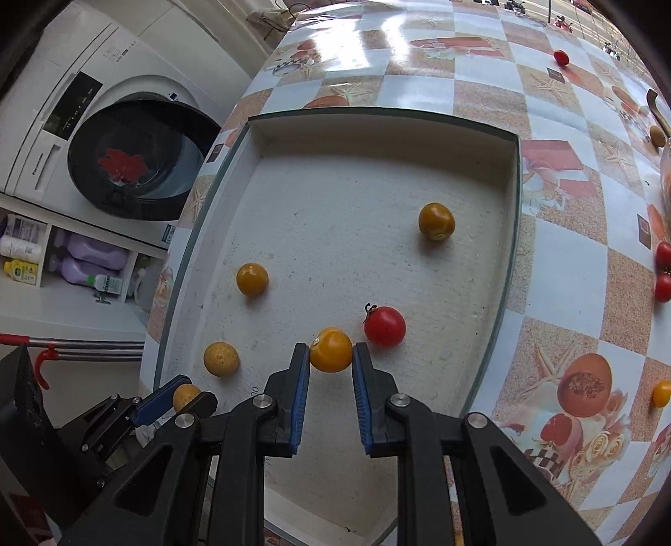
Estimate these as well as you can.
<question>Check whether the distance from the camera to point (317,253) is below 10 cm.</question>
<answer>No.</answer>
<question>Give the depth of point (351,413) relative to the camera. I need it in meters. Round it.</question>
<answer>Approximately 0.14 m.</answer>
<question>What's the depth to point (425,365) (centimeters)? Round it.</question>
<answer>13 cm from the camera.</answer>
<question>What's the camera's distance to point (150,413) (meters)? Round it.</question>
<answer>About 0.14 m from the camera.</answer>
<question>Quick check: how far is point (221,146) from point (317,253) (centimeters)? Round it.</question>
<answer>About 20 cm apart.</answer>
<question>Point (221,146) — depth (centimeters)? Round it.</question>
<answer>Somewhere near 25 cm.</answer>
